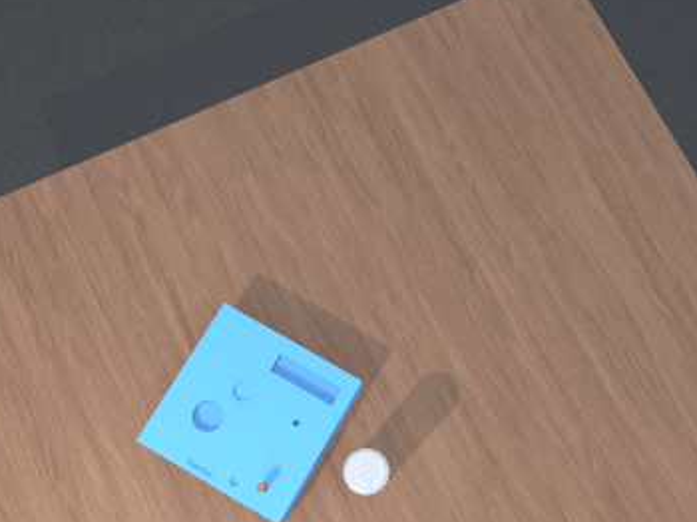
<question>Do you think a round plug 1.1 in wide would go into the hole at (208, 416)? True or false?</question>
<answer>True</answer>
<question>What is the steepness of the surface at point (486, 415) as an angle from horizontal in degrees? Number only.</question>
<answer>0</answer>
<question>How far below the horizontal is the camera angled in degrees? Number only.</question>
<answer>72</answer>
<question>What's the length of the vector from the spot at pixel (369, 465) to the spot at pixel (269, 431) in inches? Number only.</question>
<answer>5.9</answer>
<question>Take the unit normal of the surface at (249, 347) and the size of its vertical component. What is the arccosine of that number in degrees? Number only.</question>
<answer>0</answer>
